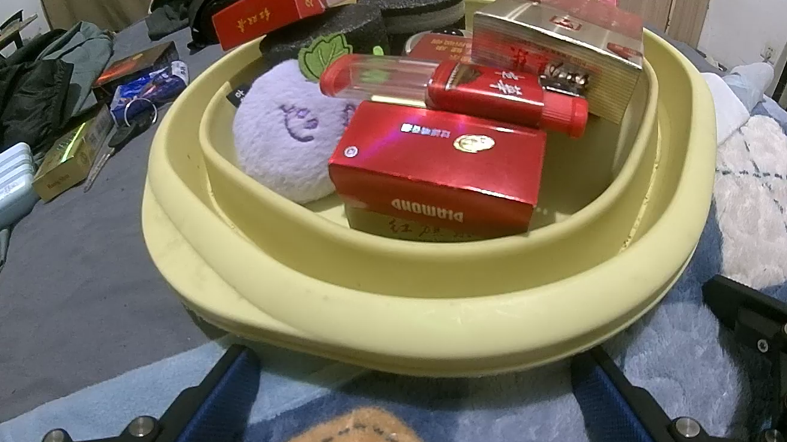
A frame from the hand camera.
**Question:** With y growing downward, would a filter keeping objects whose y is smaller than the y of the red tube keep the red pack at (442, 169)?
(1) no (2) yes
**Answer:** 1

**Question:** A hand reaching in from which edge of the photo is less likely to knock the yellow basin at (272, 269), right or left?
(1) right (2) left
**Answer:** 1

